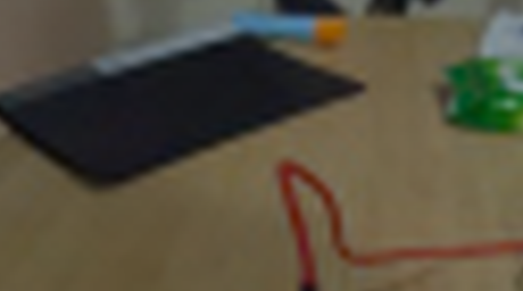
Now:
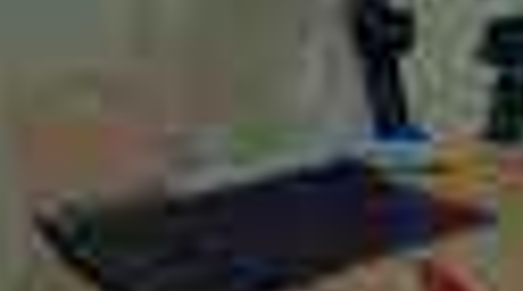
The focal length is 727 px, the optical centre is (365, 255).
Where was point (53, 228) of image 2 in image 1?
[4, 108]
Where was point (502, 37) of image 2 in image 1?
out of view
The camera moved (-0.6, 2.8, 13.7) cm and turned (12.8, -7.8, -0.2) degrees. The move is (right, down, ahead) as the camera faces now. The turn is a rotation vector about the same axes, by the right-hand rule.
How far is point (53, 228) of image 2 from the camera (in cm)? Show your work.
Match in image 1: (4, 108)
Lens distortion: too large to triangulate
Estimated depth ≈ 56.5 cm
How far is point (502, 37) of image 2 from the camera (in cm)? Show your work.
Match in image 1: out of view, so can't triangulate
Estimated depth ≈ 116.3 cm
